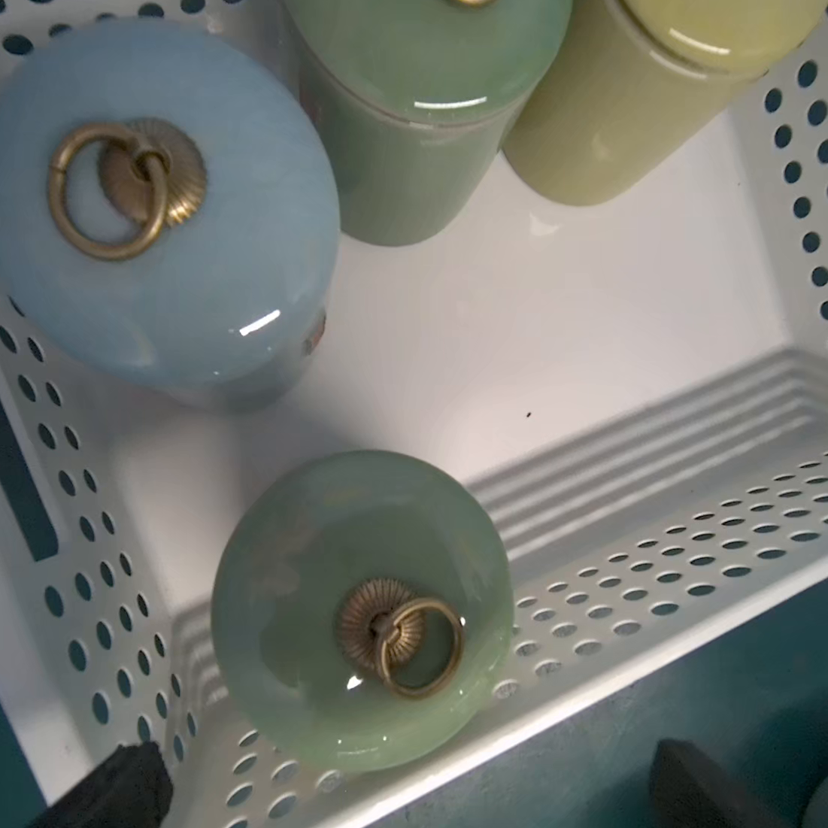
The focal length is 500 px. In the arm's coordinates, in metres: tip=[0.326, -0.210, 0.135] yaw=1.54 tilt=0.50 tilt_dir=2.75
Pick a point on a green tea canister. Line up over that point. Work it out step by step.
Green tea canister: at (362, 613)
Where the gripper would land: (392, 692)
Gap right in the image ~ -0.008 m
Gap up in the image ~ 0.017 m
Image right, in the arm's axes = (cos(yaw), sin(yaw)) = (cos(1.54), sin(1.54)) = (0.031, 1.000)
Image up, in the arm's axes = (-sin(yaw), cos(yaw)) = (-1.000, 0.031)
Move = gap right * image right + gap up * image up = -0.008 * (0.031, 1.000) + 0.017 * (-1.000, 0.031) = (-0.017, -0.007) m
Target = tip + move = (0.326, -0.210) + (-0.017, -0.007) = (0.309, -0.217) m
Distance to move = sqrt((-0.017)**2 + (-0.007)**2) = 0.018 m
Lined up to begin with (within 0.02 m)? 0.018 < 0.02, so yes
